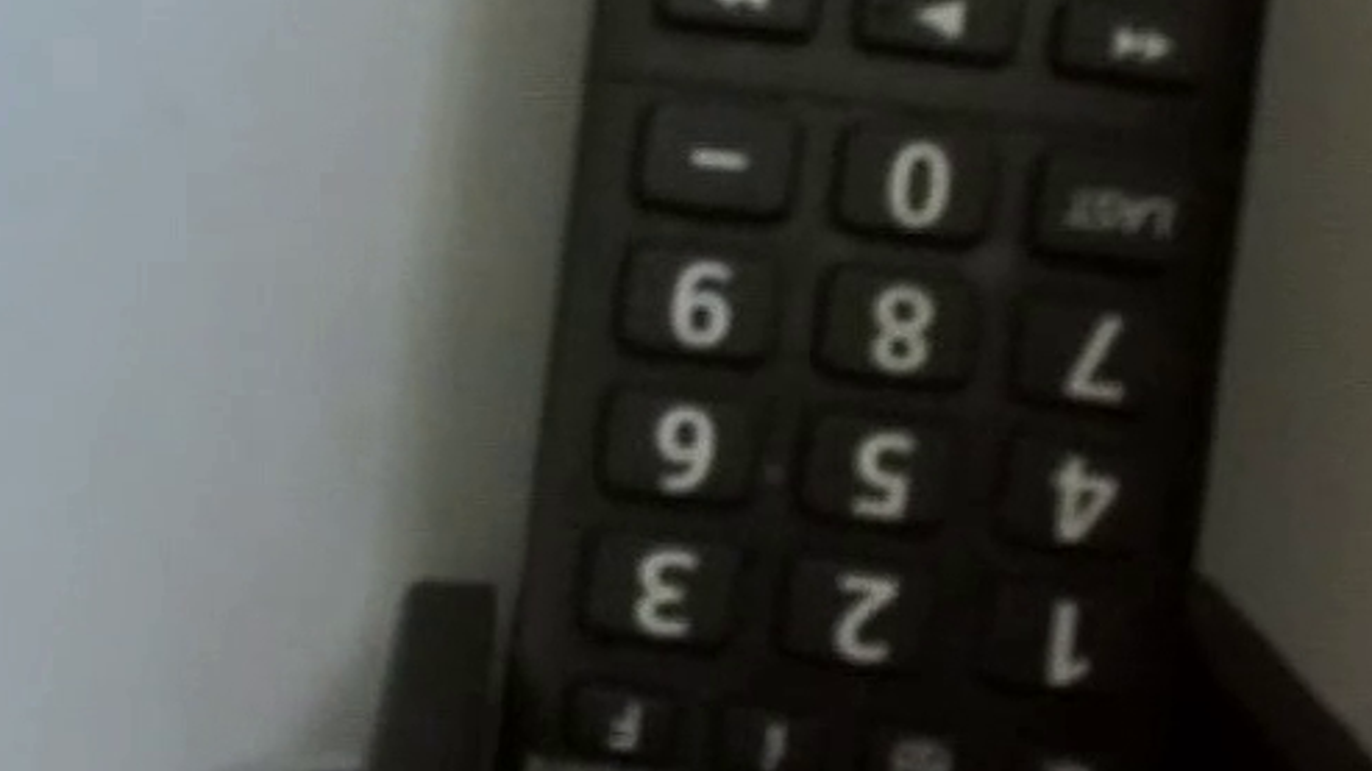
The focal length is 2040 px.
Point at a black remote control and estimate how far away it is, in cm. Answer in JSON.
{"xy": [847, 661], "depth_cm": 13.8}
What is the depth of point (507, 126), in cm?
17.3
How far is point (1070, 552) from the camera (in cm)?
13.9
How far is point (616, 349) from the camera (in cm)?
14.2
